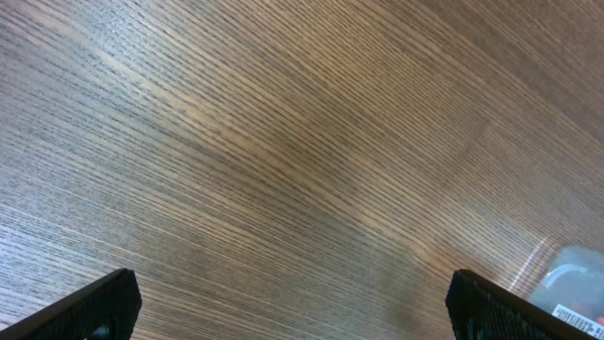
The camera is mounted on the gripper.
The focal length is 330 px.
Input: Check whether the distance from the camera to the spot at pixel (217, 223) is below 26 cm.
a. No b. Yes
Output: b
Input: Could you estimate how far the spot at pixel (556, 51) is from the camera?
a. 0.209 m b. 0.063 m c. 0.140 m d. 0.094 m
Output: a
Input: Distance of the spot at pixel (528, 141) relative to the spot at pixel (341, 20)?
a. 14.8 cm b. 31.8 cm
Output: a
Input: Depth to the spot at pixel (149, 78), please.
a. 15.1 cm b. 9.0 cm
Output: a
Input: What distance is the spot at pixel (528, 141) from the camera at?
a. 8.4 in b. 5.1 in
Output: a
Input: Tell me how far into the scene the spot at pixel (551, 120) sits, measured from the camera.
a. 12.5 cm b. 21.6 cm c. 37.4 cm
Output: b
